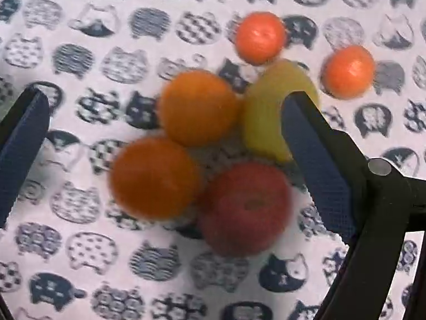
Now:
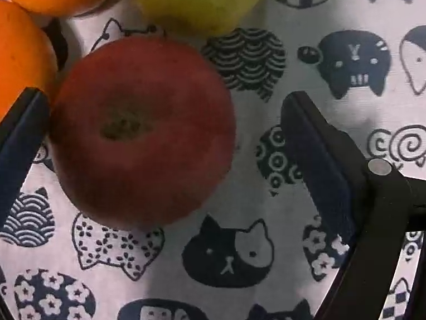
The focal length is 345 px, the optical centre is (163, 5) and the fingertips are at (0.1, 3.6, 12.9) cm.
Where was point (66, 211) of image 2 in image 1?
[187, 257]
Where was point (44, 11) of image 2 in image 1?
[190, 145]
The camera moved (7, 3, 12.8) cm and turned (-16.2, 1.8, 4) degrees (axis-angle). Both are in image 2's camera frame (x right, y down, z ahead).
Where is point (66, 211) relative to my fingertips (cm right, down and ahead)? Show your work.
Match in image 1: (187, 257)
Lens distortion: too large to triangulate
Depth ≈ 13.5 cm
Right of the camera ≈ -4.5 cm
Down from the camera ≈ 9.6 cm
Offset = (right, down, depth) - fingertips = (-4.5, 9.6, 13.5) - (0.1, 3.6, 12.9) = (-4.6, 6.0, 0.6) cm
Would closing now pinch that exact spot? no
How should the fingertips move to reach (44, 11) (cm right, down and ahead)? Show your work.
Match in image 1: (190, 145)
Lens distortion: too large to triangulate
Depth ≈ 13.9 cm
Right of the camera ≈ -5.0 cm
Down from the camera ≈ 0.3 cm
Offset = (right, down, depth) - fingertips = (-5.0, 0.3, 13.9) - (0.1, 3.6, 12.9) = (-5.1, -3.3, 1.0) cm
Would closing now pinch that exact spot? no
